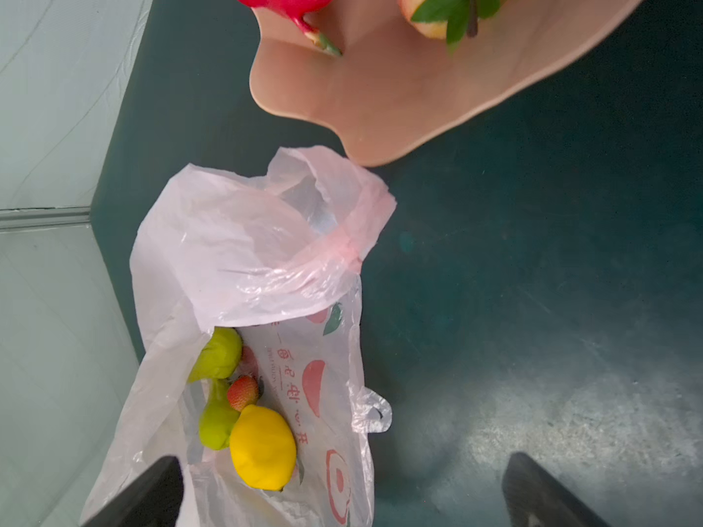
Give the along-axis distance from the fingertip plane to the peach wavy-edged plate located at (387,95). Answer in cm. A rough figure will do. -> 16 cm
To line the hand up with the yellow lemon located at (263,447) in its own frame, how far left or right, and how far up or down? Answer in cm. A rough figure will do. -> Left by 8 cm, then down by 22 cm
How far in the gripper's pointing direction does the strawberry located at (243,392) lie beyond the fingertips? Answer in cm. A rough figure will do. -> 24 cm
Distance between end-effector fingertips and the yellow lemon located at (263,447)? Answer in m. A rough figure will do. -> 0.30 m
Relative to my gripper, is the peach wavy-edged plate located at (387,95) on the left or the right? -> Right
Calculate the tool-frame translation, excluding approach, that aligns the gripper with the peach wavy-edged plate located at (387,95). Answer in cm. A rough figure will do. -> Right by 3 cm, then up by 9 cm
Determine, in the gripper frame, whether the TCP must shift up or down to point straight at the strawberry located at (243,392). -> Down
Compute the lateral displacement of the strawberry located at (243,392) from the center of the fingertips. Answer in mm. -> Left by 108 mm
